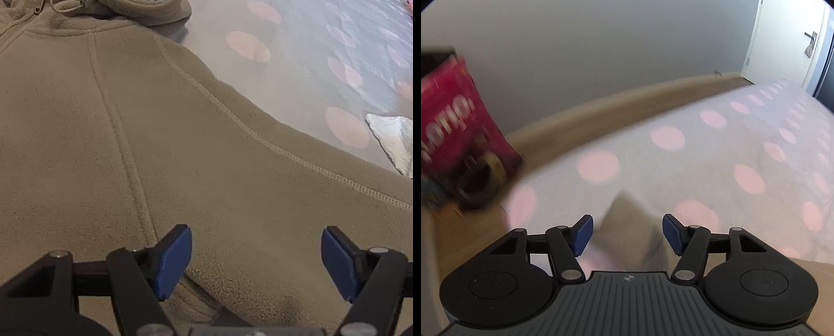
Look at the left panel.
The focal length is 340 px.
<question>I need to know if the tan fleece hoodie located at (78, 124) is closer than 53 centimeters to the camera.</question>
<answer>yes</answer>
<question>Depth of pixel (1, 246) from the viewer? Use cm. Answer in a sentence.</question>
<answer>Looking through the camera, pixel (1, 246) is about 19.8 centimeters away.</answer>
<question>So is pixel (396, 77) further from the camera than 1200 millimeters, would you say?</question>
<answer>no</answer>
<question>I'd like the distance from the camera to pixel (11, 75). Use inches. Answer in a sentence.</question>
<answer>In this image, the depth of pixel (11, 75) is roughly 10.5 inches.</answer>
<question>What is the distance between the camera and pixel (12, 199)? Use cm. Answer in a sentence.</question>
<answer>Pixel (12, 199) sits 21.5 centimeters from the camera.</answer>
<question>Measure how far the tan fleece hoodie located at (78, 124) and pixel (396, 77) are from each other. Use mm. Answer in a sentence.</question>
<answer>The tan fleece hoodie located at (78, 124) and pixel (396, 77) are 603 millimeters apart.</answer>
